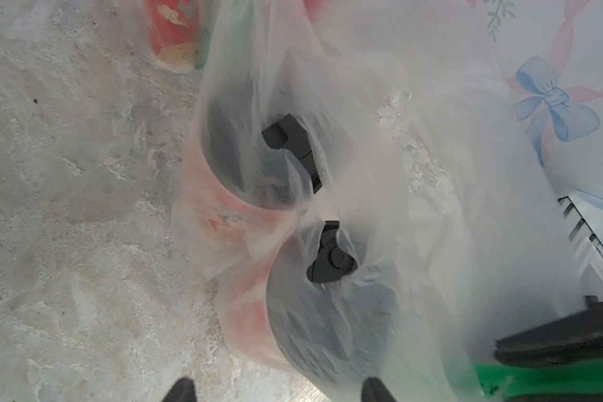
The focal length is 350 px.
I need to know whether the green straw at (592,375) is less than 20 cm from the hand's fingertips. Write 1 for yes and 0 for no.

1

